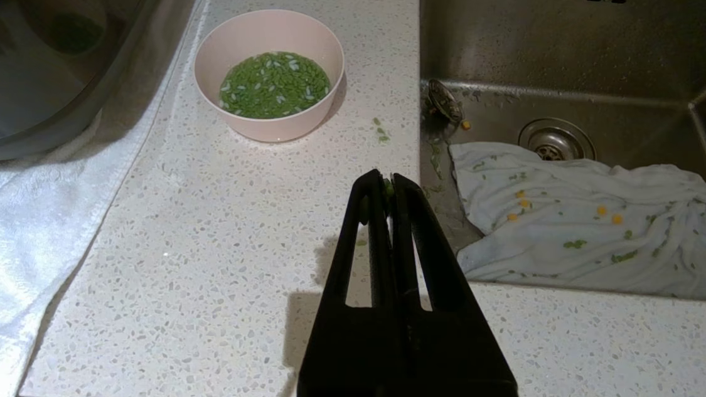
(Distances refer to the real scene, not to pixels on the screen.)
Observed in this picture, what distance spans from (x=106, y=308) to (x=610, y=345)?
1.198 feet

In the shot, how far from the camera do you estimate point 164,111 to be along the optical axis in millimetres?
372

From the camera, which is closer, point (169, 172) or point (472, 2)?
point (169, 172)

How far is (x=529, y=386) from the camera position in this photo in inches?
10.66

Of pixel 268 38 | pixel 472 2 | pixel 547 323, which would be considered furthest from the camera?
pixel 472 2

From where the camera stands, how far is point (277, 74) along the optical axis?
375 millimetres

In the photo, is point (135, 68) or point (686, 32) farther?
point (686, 32)

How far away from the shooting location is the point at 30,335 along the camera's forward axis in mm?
283

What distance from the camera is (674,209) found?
1.839ft

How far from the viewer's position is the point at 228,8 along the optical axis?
42.3 centimetres

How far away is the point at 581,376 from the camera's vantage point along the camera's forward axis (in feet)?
0.903

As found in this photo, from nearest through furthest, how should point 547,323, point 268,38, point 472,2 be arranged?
point 547,323, point 268,38, point 472,2

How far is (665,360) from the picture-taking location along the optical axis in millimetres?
281

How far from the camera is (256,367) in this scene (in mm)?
278

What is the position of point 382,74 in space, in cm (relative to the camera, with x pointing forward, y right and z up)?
(38.4, 2.7, 11.7)

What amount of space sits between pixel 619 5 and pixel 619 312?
0.414 metres

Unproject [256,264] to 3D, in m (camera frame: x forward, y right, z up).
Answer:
(0.310, -0.075, -0.051)

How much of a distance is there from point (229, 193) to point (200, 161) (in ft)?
0.141

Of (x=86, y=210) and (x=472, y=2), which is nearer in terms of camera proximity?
(x=86, y=210)

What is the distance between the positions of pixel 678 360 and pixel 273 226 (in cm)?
30.7

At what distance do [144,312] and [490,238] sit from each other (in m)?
0.392

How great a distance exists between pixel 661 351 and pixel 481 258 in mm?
231

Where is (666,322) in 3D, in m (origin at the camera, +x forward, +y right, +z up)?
(0.291, 0.226, -0.089)
